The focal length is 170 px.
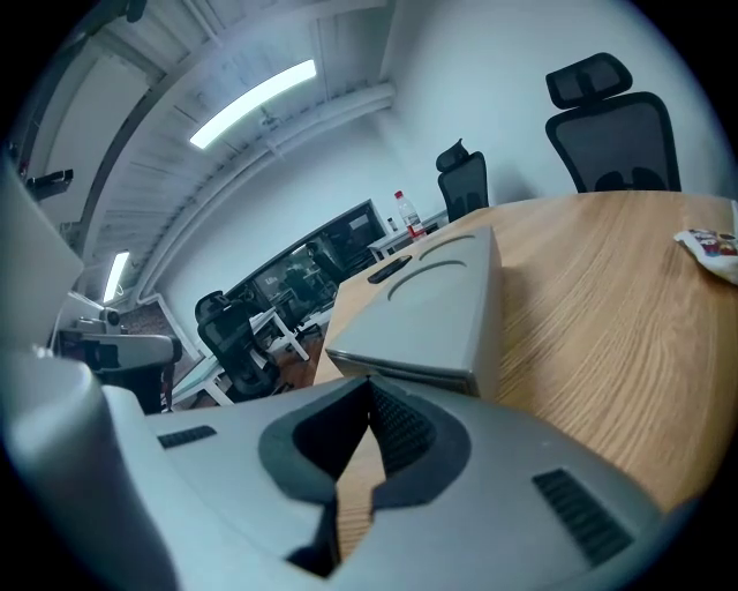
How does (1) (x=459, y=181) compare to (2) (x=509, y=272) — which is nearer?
(2) (x=509, y=272)

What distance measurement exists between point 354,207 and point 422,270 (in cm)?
265.2

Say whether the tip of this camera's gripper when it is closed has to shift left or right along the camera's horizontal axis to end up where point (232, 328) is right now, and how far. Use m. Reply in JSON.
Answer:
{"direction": "left", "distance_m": 0.978}

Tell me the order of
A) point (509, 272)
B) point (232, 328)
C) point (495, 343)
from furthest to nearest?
point (232, 328) > point (509, 272) > point (495, 343)

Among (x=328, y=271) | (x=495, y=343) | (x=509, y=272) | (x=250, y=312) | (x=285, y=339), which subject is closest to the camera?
(x=495, y=343)

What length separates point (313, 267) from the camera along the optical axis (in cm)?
281.2

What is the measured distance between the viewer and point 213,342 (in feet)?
2.769

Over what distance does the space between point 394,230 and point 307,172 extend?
1621mm

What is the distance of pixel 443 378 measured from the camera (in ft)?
0.227

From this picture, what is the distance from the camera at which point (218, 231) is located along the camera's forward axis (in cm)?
233.2

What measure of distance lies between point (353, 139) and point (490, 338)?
10.455 feet

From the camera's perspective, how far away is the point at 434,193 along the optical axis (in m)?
2.073

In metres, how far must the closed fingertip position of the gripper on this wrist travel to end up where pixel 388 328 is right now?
0.038

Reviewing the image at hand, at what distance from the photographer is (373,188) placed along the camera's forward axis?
2.412 metres

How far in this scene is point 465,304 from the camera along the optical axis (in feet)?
0.324

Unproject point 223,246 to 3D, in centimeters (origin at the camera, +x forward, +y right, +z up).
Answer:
(241.1, -248.6, 79.6)

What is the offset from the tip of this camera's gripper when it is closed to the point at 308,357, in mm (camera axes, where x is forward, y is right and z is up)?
(1921, -745, -742)

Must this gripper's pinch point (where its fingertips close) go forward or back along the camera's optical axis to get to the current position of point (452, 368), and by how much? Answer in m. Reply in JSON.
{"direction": "back", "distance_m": 0.040}

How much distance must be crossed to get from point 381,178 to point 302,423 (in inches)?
115.21

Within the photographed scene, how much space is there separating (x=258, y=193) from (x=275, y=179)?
33.8 centimetres

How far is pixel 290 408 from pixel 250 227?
3192mm

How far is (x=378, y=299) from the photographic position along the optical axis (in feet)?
0.605

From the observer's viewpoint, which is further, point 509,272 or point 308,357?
point 308,357

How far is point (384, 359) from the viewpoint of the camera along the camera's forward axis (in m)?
0.094

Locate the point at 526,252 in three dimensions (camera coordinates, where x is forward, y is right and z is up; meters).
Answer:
(0.221, 0.253, 0.066)

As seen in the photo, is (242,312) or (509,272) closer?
(509,272)

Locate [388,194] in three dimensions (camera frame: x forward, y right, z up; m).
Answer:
(2.436, 0.287, 1.499)
